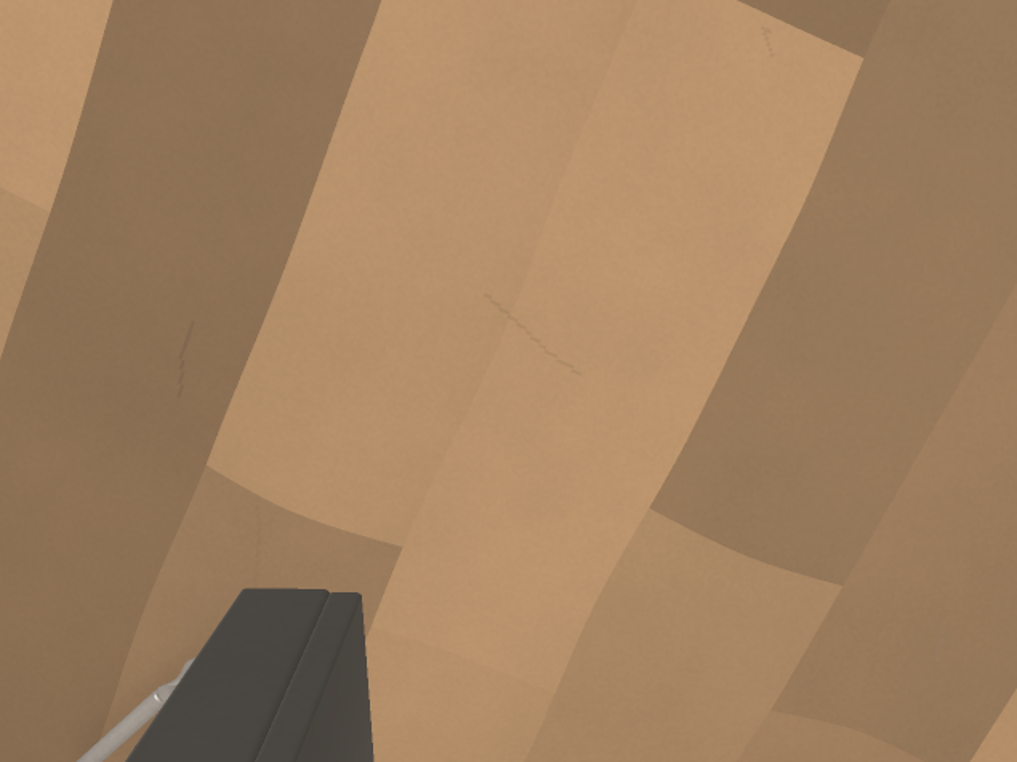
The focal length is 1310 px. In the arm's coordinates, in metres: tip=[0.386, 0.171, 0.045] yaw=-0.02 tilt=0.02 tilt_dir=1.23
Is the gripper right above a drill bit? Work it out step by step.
Drill bit: pixel (128, 724)
Where the gripper would land: (705, 317)
Error right in the picture ≈ -0.097 m
Error up in the picture ≈ -0.072 m
Picture right, in the arm's axes = (cos(yaw), sin(yaw)) = (cos(-0.02), sin(-0.02)) = (1.000, -0.020)
Picture up, in the arm's axes = (-sin(yaw), cos(yaw)) = (0.020, 1.000)
Move = error right × picture right + error up × picture up = -0.097 × (1.000, -0.020) + (-0.072) × (0.020, 1.000) = (-0.098, -0.070) m
New position = tip + move = (0.386, 0.171) + (-0.098, -0.070) = (0.288, 0.101) m
Length of the move = √((-0.098)² + (-0.070)²) = 0.120 m
Lined up (within 0.02 m)? 0.120 ≥ 0.02, so no
